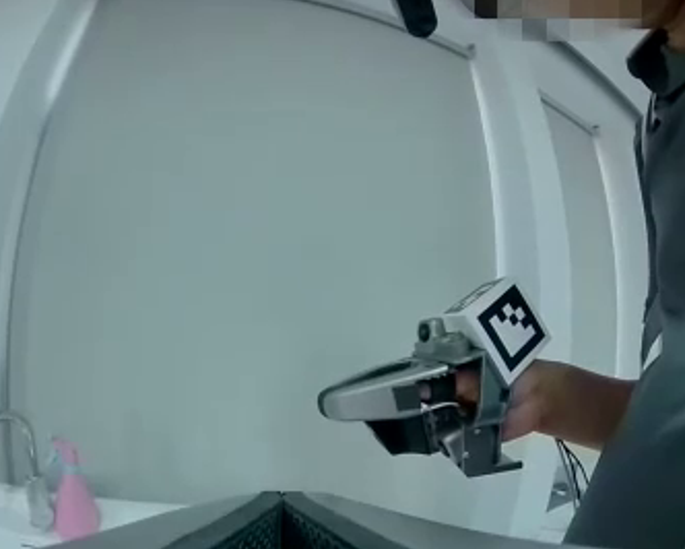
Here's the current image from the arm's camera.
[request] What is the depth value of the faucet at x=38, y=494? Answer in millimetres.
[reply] Around 277 millimetres.
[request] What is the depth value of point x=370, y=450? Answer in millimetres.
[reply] Around 825 millimetres.
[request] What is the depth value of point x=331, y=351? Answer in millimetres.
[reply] Around 839 millimetres.
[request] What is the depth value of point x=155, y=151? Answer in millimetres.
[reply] Around 781 millimetres.
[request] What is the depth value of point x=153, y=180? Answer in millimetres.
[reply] Around 762 millimetres.
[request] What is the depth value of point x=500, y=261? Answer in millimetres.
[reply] Around 1117 millimetres.
